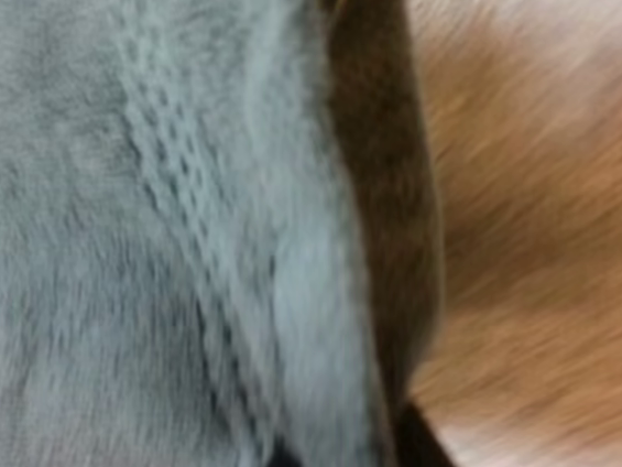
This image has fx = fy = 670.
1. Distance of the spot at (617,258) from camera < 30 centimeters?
Yes.
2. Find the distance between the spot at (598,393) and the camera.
15.2 centimeters.
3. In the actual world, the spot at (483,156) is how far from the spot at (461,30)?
2.8 centimeters.
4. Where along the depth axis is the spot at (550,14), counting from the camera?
14.2 centimeters.
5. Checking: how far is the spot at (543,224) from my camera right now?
14.9 centimeters.
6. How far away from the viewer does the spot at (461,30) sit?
14.7 centimeters.
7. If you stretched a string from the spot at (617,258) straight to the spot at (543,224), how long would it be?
1.7 centimeters.
